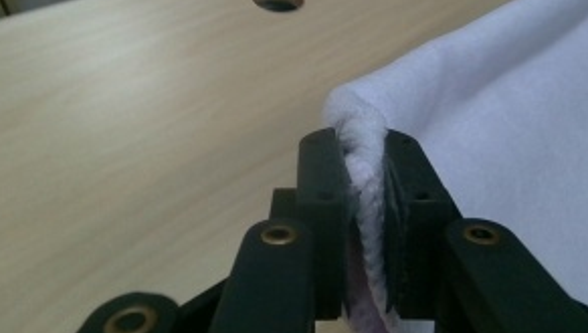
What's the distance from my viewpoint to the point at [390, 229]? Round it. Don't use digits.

Nine centimetres.

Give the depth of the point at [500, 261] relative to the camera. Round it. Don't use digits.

Six centimetres.

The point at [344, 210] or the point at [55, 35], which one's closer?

The point at [344, 210].

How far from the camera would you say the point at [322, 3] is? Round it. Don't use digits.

Forty-one centimetres.

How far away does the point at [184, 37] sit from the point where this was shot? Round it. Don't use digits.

Thirty-five centimetres.

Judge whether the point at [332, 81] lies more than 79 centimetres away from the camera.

No.

